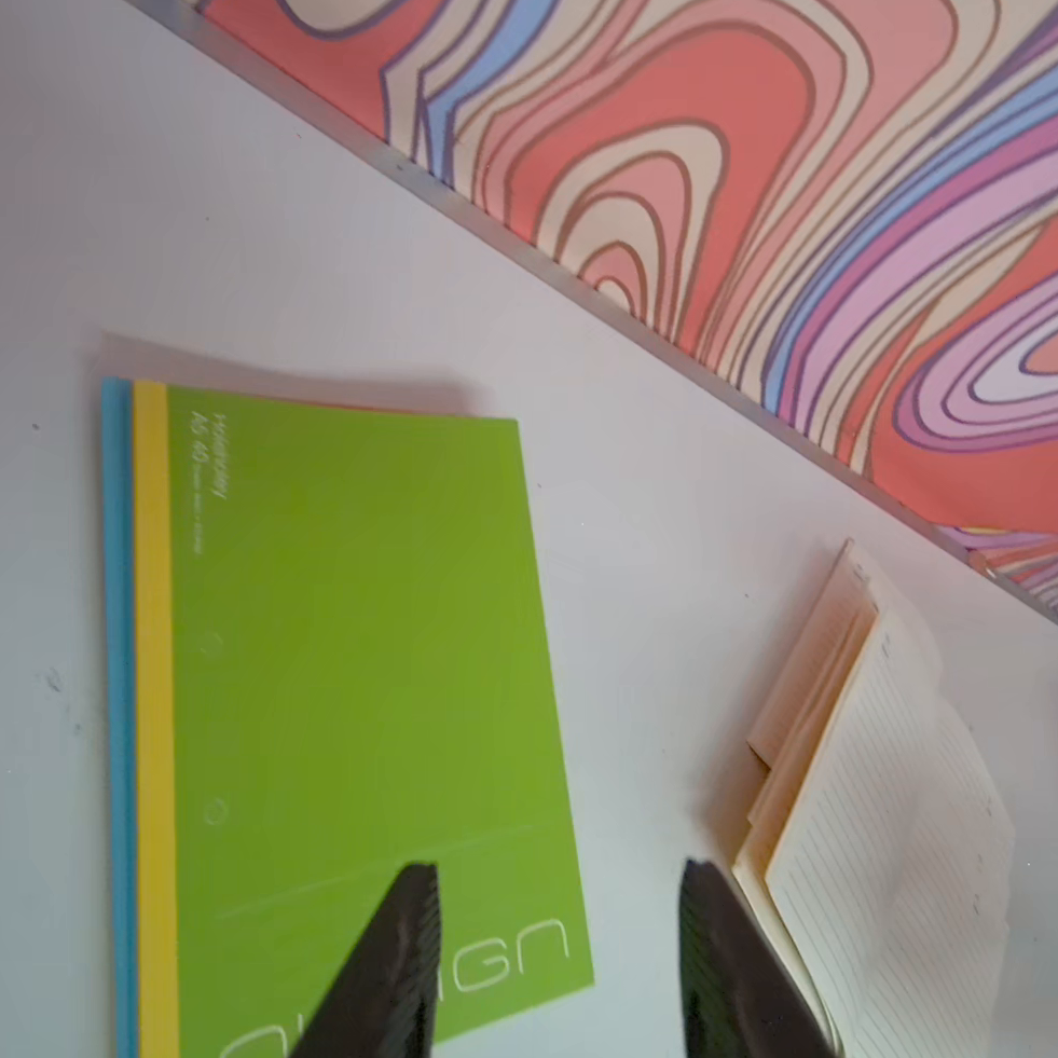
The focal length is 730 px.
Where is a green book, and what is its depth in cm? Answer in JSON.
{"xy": [324, 602], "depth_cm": 25.0}
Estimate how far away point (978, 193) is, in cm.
38.9
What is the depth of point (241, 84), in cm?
32.0
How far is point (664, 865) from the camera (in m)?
0.35
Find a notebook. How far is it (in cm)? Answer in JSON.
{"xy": [869, 871], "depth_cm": 40.4}
